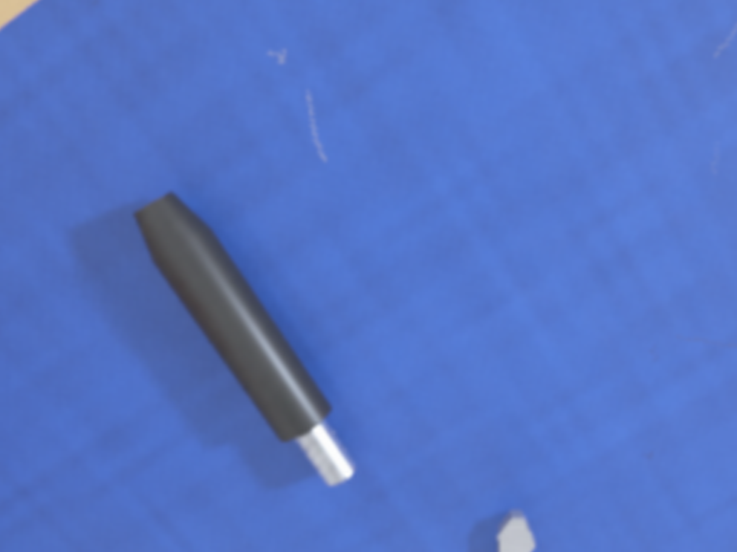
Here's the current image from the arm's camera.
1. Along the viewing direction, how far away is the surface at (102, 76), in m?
Its depth is about 0.126 m.
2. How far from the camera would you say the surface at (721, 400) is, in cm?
About 12.8 cm.
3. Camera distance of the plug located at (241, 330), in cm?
12.3 cm from the camera.
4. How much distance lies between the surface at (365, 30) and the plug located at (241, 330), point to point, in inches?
I'd say 1.8 in.
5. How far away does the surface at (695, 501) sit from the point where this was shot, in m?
About 0.133 m from the camera.
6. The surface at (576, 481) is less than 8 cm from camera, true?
No
